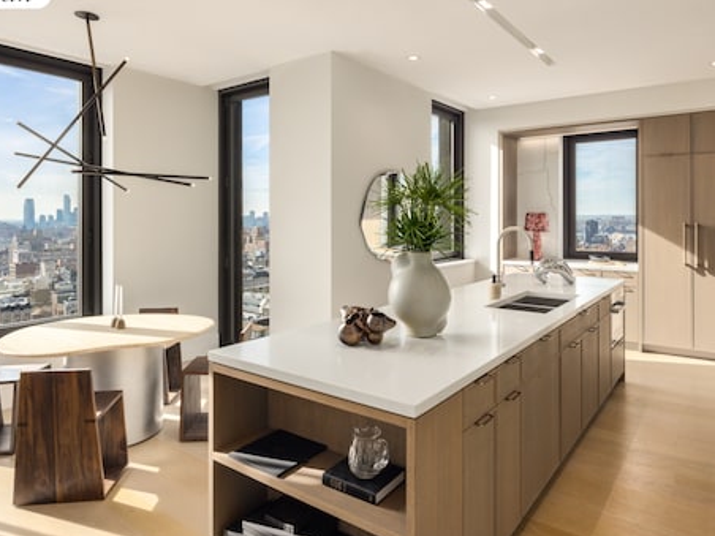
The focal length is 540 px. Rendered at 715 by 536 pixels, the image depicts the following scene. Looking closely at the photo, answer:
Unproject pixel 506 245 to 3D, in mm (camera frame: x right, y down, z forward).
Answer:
(1828, -265, 6513)

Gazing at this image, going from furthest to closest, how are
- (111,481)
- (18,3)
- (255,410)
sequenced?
(18,3)
(111,481)
(255,410)

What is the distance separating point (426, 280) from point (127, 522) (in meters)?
1.71

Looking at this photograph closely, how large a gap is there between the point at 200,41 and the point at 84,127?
1315 mm

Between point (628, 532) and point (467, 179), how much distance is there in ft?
15.5

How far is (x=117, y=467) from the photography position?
295 centimetres

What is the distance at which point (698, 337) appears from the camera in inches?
197

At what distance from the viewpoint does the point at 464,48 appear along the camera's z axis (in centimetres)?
418

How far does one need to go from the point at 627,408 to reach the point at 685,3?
2.66m

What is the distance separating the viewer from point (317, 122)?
4352 millimetres

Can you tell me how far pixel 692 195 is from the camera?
502 centimetres

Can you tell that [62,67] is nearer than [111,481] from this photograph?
No

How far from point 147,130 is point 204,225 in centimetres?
98

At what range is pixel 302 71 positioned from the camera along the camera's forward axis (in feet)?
14.6

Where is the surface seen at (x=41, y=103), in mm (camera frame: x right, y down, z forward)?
(-2468, -1286, 4443)

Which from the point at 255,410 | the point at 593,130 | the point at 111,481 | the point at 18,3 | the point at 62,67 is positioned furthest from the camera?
the point at 593,130

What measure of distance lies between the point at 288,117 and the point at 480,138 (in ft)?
8.84

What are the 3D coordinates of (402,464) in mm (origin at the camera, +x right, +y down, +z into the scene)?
(156, 669, 1819)

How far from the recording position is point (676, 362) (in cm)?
491

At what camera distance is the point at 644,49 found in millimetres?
4142

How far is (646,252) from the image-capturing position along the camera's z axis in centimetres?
528

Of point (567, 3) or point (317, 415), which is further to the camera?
point (567, 3)
